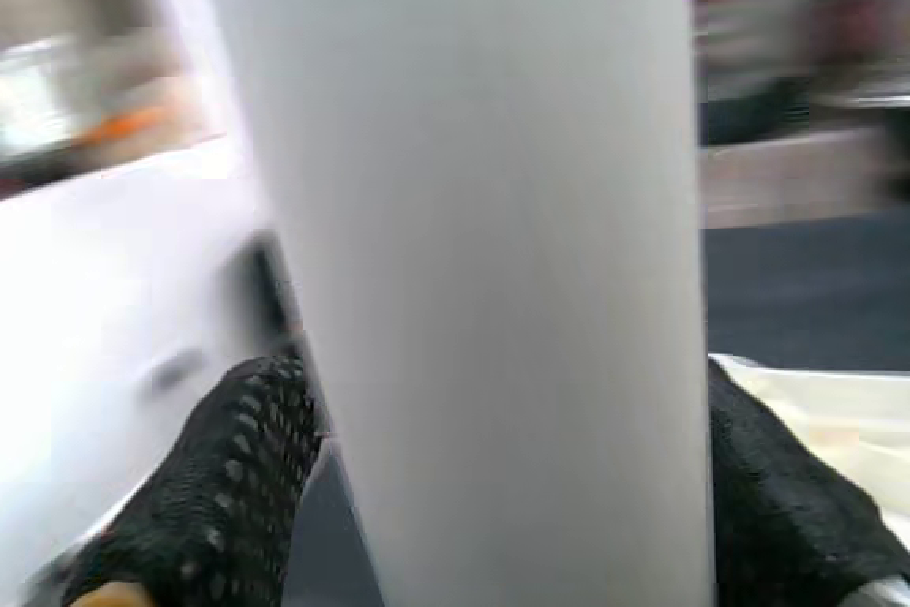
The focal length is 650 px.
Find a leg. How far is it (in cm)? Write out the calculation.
Position in the image: (485, 339)
Edges: (314, 361), (706, 345)
Span in the image = √((706 - 314)² + (361 - 345)²) = 392 px
Real span ≈ 3.5 cm
Distance from the camera = focal length × real span / span in the image = 650 × 3.5 / 392 = 5.8 cm
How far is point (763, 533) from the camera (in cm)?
5.9
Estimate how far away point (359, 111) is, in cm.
5.5
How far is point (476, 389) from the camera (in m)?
0.055
